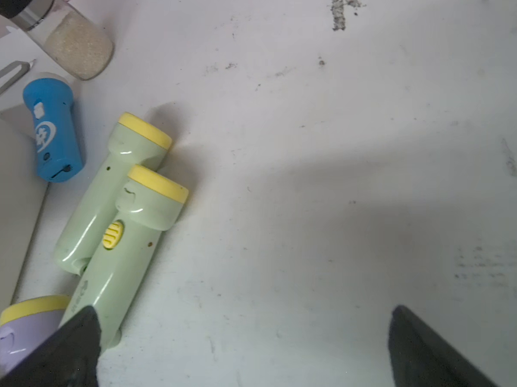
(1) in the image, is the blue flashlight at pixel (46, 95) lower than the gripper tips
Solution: No
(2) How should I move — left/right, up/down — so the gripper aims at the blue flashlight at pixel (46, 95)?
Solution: Left by 0.215 metres, up by 0.003 metres
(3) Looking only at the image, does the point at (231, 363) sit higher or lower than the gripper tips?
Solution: Lower
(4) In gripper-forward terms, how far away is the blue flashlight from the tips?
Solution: About 0.242 metres
